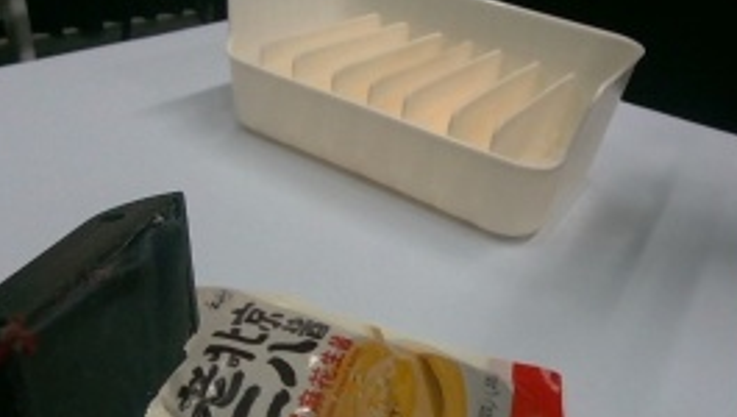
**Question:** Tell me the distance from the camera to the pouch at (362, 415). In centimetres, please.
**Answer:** about 19.8 centimeters

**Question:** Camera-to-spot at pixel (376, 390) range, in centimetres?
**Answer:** about 20.8 centimeters

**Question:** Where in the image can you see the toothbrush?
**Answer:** This photo doesn't show any toothbrush.

